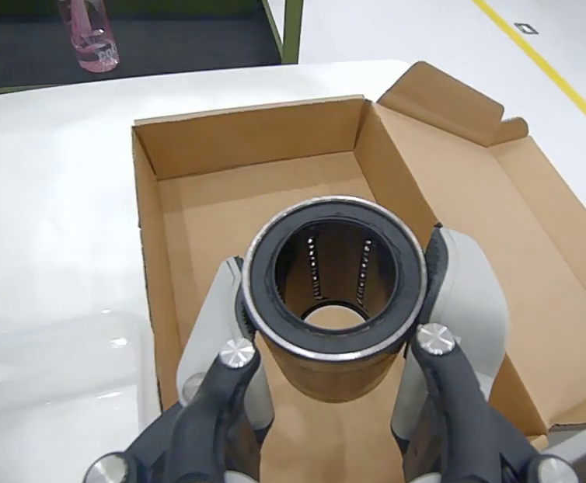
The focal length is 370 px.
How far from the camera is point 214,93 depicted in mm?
456

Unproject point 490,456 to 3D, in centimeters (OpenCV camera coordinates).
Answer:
(3.5, 3.9, 6.0)

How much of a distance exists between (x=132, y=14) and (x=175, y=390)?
3.012 ft

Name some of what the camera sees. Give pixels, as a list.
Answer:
- black linear bearing (333,297)

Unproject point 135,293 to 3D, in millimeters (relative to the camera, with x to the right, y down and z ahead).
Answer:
(-129, 43, 323)

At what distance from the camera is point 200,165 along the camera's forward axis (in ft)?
1.233

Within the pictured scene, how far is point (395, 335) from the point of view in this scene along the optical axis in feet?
0.309

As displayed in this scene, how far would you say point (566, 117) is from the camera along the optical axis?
58.92 inches

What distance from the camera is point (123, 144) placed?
16.20 inches

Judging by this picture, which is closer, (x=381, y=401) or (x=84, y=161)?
(x=381, y=401)

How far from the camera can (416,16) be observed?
187.7cm

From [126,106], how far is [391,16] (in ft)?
6.110

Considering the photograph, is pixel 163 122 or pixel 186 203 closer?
pixel 163 122

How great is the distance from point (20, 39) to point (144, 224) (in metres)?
0.802

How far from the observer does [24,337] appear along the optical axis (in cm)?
20.2

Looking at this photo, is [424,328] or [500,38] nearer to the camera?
[424,328]

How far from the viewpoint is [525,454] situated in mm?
68

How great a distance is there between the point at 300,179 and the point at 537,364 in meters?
0.269
